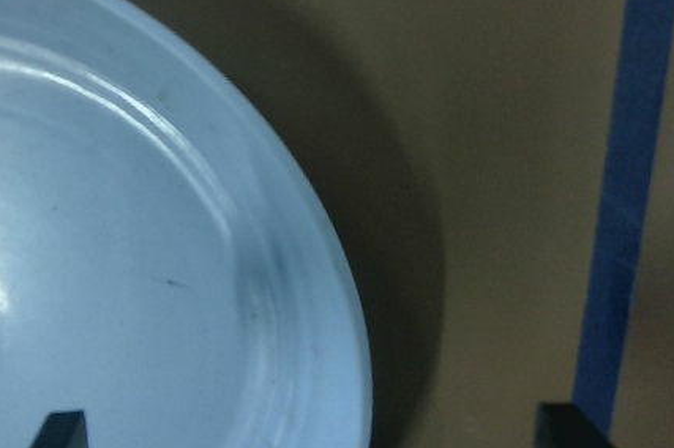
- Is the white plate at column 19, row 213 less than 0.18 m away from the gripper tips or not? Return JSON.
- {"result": true}
